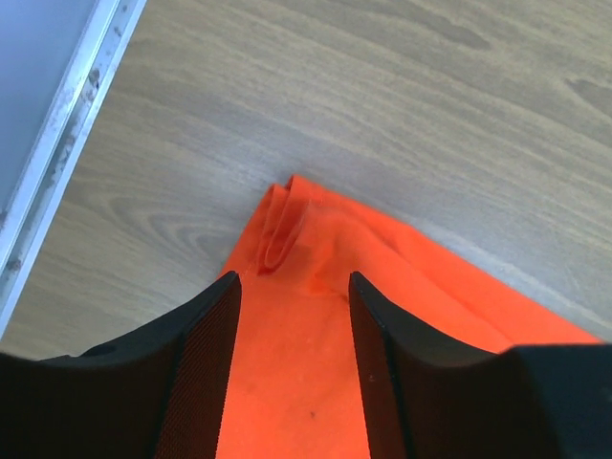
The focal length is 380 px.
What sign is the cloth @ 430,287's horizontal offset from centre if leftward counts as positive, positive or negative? negative
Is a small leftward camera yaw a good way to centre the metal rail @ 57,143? yes
